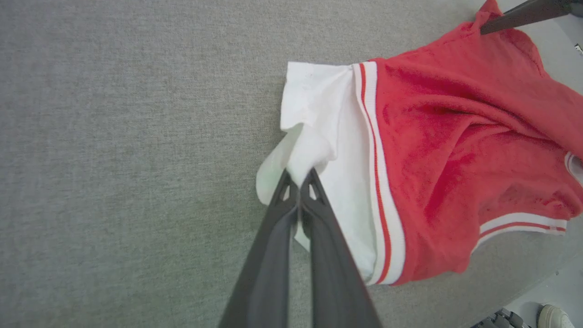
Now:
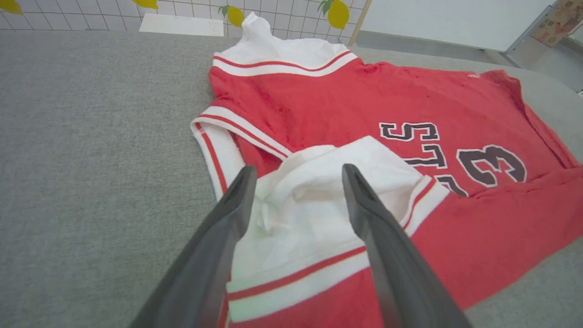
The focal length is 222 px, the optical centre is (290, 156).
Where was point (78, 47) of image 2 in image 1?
out of view
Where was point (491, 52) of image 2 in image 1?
out of view
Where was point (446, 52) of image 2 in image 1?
out of view
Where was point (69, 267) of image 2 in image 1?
[48, 17]
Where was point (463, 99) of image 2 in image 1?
out of view
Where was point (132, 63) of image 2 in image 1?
out of view
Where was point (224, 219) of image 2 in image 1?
on the gripper
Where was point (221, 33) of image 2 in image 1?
out of view
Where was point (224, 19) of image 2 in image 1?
out of view
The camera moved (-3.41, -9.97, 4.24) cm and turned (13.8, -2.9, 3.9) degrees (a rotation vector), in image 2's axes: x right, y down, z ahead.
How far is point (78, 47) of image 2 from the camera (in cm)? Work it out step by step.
In image 1: out of view, so can't triangulate
Depth by eye ≈ 20.4 cm
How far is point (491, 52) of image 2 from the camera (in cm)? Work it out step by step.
In image 1: out of view, so can't triangulate
Depth by eye ≈ 127.7 cm
